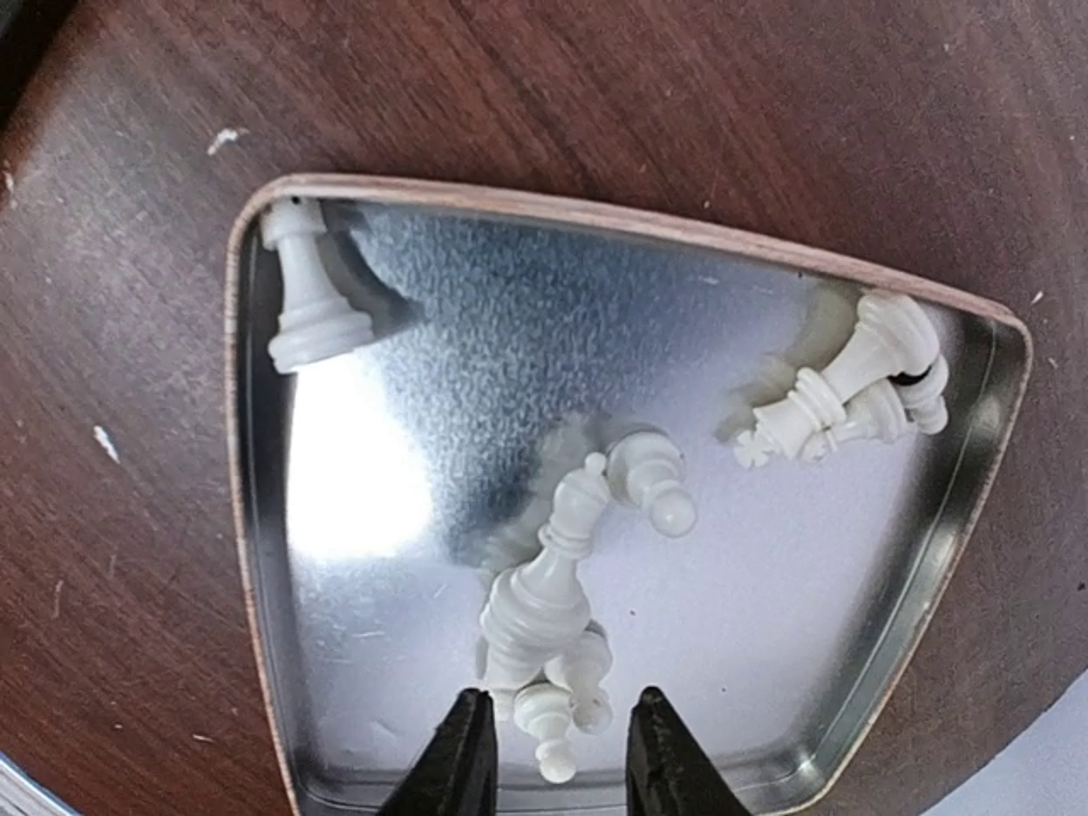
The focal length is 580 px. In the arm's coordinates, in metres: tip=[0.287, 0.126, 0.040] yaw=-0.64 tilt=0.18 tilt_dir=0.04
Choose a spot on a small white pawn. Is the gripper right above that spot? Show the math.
Small white pawn: at (541, 706)
Going straight down, the gripper lands at: (543, 622)
Gap right in the image ≈ -0.002 m
Gap up in the image ≈ -0.026 m
Image right, in the arm's axes = (cos(yaw), sin(yaw)) = (cos(-0.64), sin(-0.64)) = (0.802, -0.597)
Image up, in the arm's axes = (-sin(yaw), cos(yaw)) = (0.597, 0.802)
Move = gap right × image right + gap up × image up = -0.002 × (0.802, -0.597) + (-0.026) × (0.597, 0.802) = (-0.017, -0.020) m
Target = tip + move = (0.287, 0.126) + (-0.017, -0.020) = (0.270, 0.106) m
Distance to move = √((-0.017)² + (-0.020)²) = 0.026 m
Lined up (within 0.02 m)? 0.026 ≥ 0.02, so no
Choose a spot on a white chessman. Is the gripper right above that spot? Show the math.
White chessman: at (893, 340)
Going straight down, the gripper lands at: (543, 622)
Gap right in the image ≈ 0.070 m
Gap up in the image ≈ 0.061 m
Image right, in the arm's axes = (cos(yaw), sin(yaw)) = (cos(-0.64), sin(-0.64)) = (0.802, -0.597)
Image up, in the arm's axes = (-sin(yaw), cos(yaw)) = (0.597, 0.802)
Move = gap right × image right + gap up × image up = 0.070 × (0.802, -0.597) + 0.061 × (0.597, 0.802) = (0.093, 0.007) m
Target = tip + move = (0.287, 0.126) + (0.093, 0.007) = (0.380, 0.133) m
Distance to move = √(0.093² + 0.007²) = 0.093 m
Lined up (within 0.02 m)? 0.093 ≥ 0.02, so no
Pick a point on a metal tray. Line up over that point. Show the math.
Metal tray: at (534, 313)
Going straight down, the gripper lands at: (543, 622)
Gap right in the image ≈ 0.000 m
Gap up in the image ≈ 0.065 m
Image right, in the arm's axes = (cos(yaw), sin(yaw)) = (cos(-0.64), sin(-0.64)) = (0.802, -0.597)
Image up, in the arm's axes = (-sin(yaw), cos(yaw)) = (0.597, 0.802)
Move = gap right × image right + gap up × image up = 0.000 × (0.802, -0.597) + 0.065 × (0.597, 0.802) = (0.039, 0.052) m
Target = tip + move = (0.287, 0.126) + (0.039, 0.052) = (0.326, 0.178) m
Distance to move = √(0.039² + 0.052²) = 0.065 m
Lined up to begin with (within 0.02 m)? 0.065 ≥ 0.02, so no
